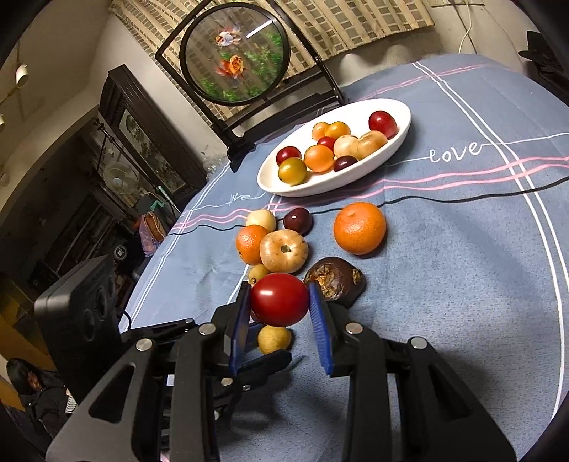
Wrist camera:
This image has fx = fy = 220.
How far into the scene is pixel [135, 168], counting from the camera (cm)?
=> About 173.9 cm
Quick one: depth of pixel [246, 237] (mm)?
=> About 231 mm
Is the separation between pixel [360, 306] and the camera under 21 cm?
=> Yes
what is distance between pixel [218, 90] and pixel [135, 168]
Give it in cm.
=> About 180.1 cm
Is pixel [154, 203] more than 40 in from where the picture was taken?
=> Yes
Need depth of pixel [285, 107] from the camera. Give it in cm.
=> About 112.2 cm
